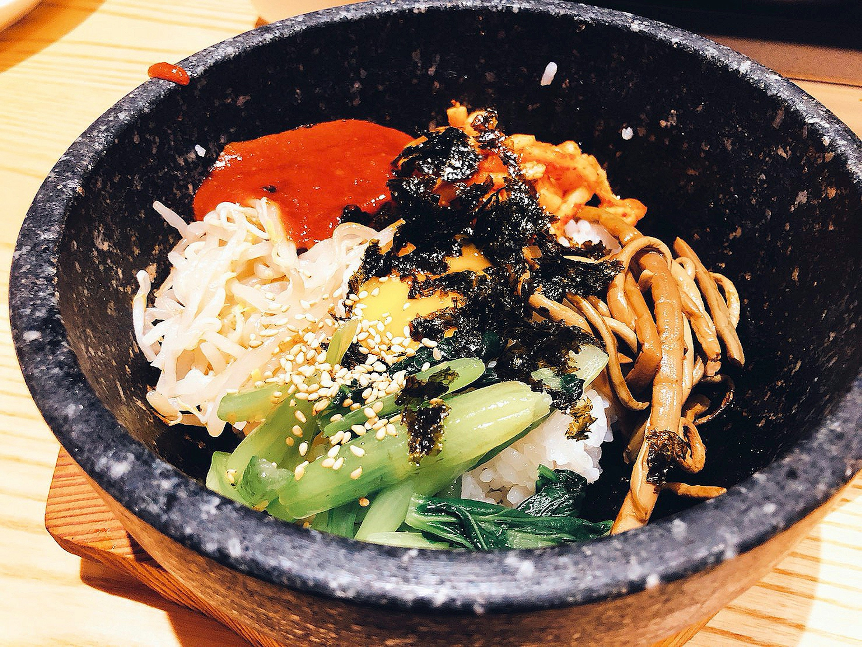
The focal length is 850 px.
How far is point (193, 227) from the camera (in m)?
0.202
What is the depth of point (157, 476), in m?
0.136
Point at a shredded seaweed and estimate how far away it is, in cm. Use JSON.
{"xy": [510, 250], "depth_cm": 19.7}
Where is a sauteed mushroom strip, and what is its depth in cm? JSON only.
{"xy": [714, 304], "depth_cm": 19.3}
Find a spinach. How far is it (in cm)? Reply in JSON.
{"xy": [509, 522], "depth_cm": 16.2}
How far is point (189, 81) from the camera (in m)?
0.197
